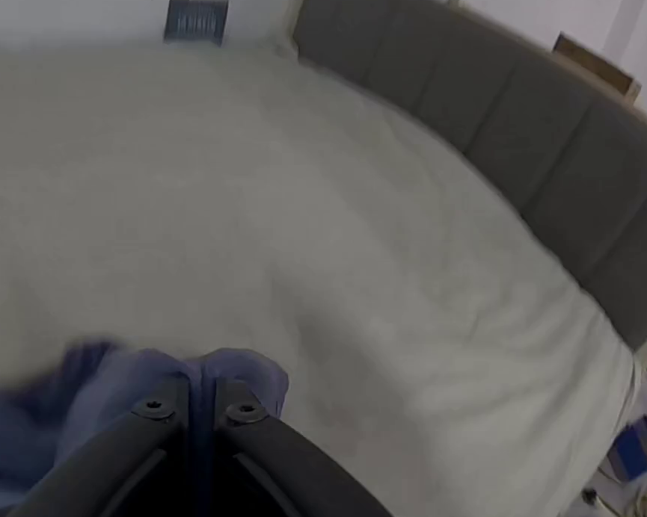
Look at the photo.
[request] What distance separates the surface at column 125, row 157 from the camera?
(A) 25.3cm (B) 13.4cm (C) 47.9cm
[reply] C
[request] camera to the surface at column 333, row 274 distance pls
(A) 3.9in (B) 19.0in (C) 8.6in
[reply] B
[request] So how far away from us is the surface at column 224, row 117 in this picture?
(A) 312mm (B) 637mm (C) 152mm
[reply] B
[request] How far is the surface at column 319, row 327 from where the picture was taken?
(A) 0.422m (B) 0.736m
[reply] A
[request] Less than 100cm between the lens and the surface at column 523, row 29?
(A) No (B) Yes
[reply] A
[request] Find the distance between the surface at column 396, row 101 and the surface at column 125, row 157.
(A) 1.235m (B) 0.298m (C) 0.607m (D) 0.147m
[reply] C
